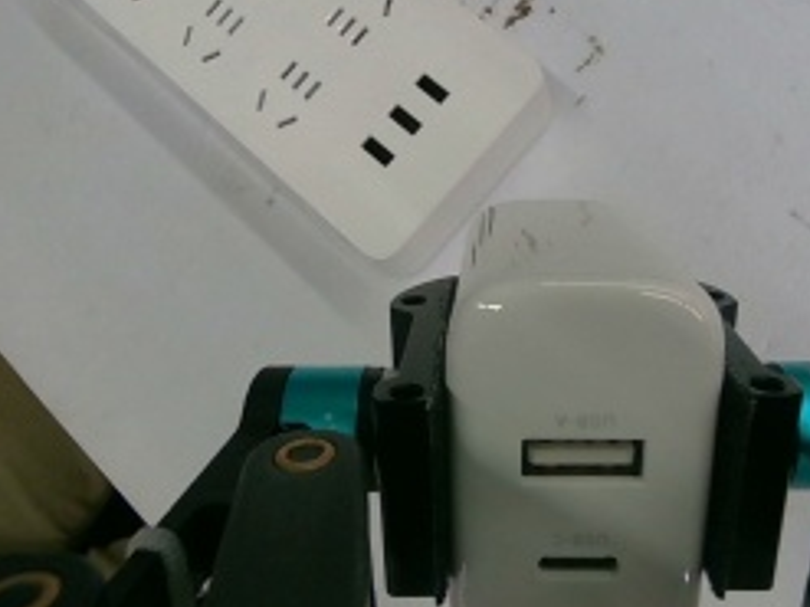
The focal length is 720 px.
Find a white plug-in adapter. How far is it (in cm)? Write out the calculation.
Pixel: (585, 326)
Edges: (454, 439), (713, 439)
Size in pixels = 713 - 454 = 259 px
Real size ~ 2.9 cm
Depth = focal length * real size / size in pixels = 720 * 2.9 / 259 = 8.1 cm
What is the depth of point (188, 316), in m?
0.275
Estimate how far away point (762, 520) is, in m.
0.081
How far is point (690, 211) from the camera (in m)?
0.246
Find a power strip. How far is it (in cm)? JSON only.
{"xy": [382, 100], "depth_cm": 24.2}
